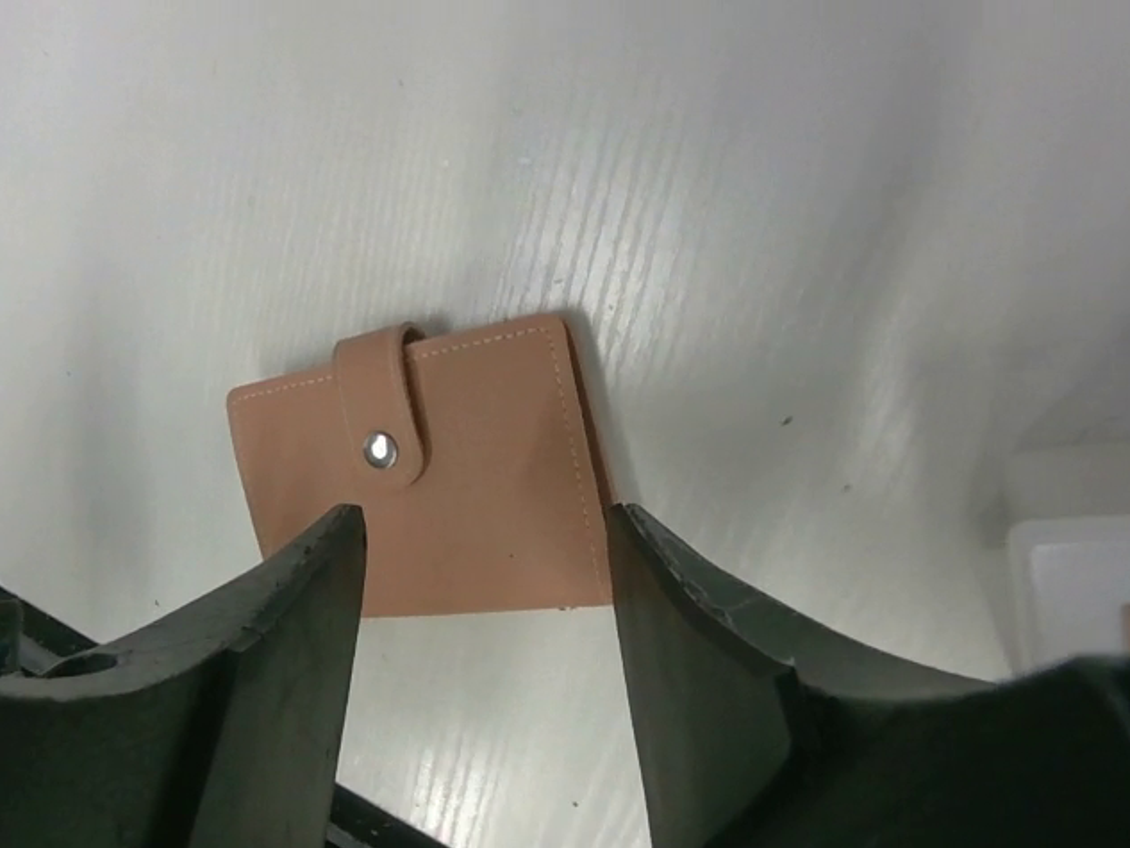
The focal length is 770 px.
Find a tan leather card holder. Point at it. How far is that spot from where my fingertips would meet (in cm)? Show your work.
Where the fingertips would meet: at (484, 518), depth ≈ 15.0 cm
Tan leather card holder: at (436, 432), depth ≈ 20.0 cm
Ahead = object depth - fingertip depth = 20.0 - 15.0 = 5.0 cm
Right of the fingertips ≈ -1.3 cm
Down from the fingertips ≈ -1.6 cm
Straight-line distance = √(ahead² + right² + down²) = √(5.0² + (-1.3)² + (-1.6)²) = 5.4 cm
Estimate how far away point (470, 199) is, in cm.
20.0
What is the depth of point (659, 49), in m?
0.174
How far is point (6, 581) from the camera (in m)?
0.322
